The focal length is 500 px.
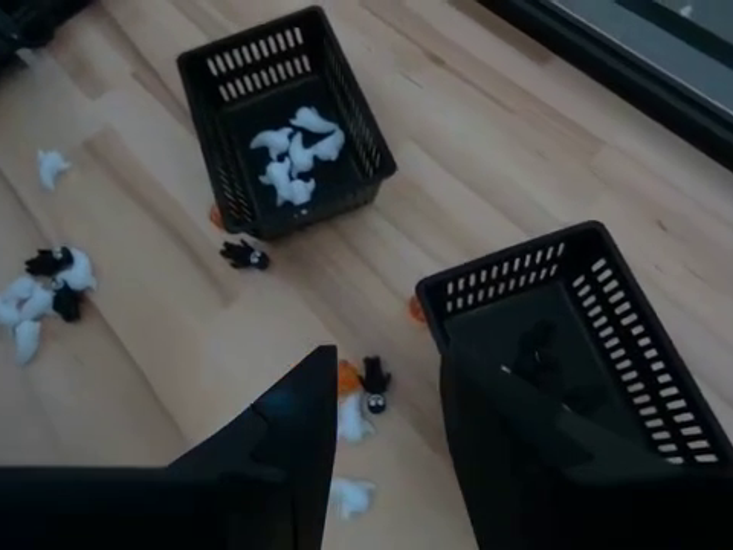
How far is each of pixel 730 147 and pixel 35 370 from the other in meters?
0.496

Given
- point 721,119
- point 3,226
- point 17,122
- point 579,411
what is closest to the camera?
point 579,411

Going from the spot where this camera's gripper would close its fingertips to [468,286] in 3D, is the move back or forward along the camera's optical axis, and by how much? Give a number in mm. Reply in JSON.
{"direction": "forward", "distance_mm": 192}

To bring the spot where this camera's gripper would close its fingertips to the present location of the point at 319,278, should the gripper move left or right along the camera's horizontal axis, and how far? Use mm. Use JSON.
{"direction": "left", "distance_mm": 37}

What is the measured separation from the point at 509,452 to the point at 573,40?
391mm

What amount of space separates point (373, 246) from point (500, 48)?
0.197 metres

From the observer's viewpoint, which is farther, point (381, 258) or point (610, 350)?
point (381, 258)

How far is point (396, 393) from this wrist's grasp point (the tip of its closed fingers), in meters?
0.213

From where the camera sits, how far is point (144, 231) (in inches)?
14.52

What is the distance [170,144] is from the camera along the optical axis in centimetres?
39.5

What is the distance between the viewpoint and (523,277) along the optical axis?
1.036ft

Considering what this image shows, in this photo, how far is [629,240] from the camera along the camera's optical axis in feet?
1.117

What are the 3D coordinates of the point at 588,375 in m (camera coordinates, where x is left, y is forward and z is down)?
(-0.134, 0.310, 0.061)

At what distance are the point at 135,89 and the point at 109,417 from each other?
0.895ft

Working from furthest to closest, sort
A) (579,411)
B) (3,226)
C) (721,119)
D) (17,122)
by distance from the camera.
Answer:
1. (17,122)
2. (3,226)
3. (721,119)
4. (579,411)

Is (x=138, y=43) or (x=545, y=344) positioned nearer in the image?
(x=545, y=344)

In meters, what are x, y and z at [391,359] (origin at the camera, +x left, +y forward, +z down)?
(-0.016, 0.323, 0.054)

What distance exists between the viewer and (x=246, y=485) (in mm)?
42

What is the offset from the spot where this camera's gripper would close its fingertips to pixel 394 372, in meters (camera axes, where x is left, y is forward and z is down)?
(-0.013, 0.210, 0.043)

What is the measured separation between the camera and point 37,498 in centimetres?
3.5

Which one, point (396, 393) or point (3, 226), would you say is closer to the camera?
point (396, 393)

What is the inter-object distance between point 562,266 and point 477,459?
257 mm

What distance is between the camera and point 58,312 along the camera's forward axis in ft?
1.127

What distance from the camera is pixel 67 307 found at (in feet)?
1.127

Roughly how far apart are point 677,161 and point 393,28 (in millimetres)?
239

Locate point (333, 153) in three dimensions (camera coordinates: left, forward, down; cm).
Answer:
(2.4, 36.8, -8.9)

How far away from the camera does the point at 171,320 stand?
1.123 ft
